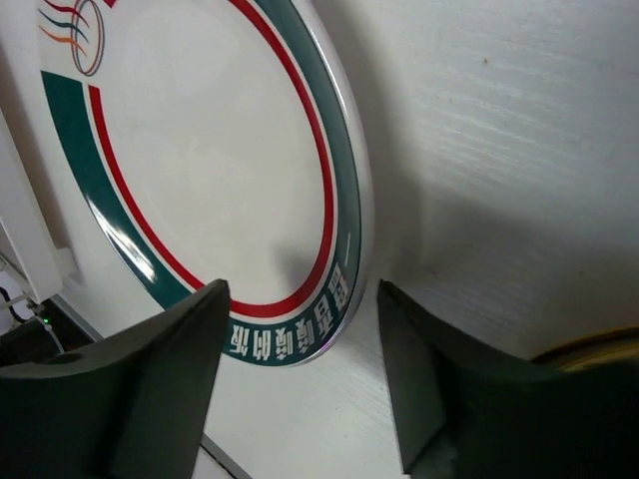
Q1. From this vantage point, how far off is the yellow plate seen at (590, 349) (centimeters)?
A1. Its depth is about 10.8 centimeters.

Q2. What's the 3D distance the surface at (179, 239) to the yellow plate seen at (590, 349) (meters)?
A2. They're about 0.197 meters apart.

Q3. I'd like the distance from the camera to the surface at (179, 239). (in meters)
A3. Approximately 0.223 meters.

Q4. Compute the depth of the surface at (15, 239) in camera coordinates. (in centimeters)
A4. 32.6 centimeters, roughly.

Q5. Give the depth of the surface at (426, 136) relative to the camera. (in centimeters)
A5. It's 11.6 centimeters away.

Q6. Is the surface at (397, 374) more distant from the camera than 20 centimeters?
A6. No.

